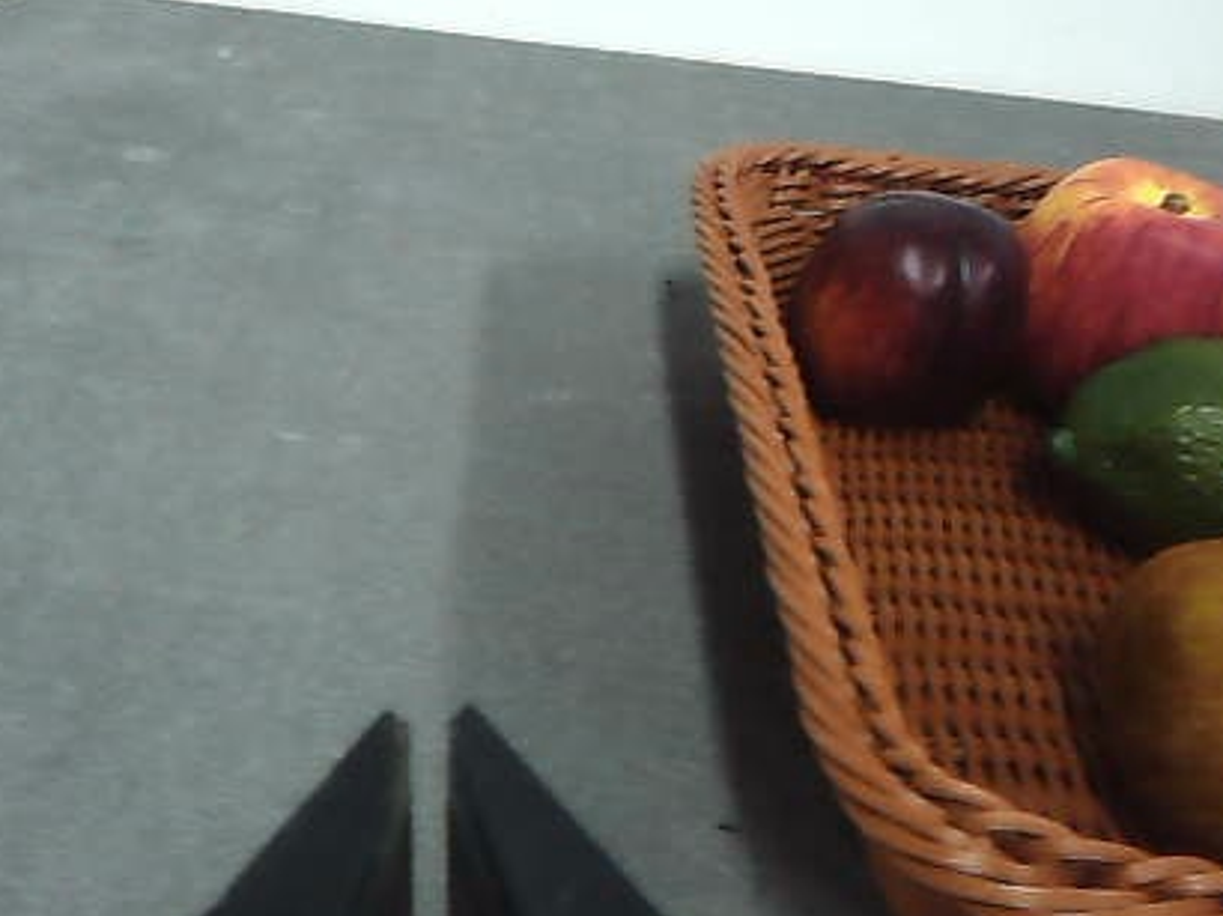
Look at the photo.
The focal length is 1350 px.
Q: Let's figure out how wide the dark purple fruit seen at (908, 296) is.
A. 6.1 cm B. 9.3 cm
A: A. 6.1 cm
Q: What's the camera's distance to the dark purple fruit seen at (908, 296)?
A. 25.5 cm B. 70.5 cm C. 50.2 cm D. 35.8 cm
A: D. 35.8 cm
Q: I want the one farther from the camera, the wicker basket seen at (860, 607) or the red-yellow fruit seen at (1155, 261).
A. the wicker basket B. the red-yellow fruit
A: B. the red-yellow fruit
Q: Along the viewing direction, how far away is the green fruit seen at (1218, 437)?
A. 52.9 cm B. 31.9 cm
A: B. 31.9 cm
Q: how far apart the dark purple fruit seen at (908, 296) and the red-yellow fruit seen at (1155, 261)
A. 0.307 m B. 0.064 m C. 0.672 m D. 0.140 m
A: B. 0.064 m
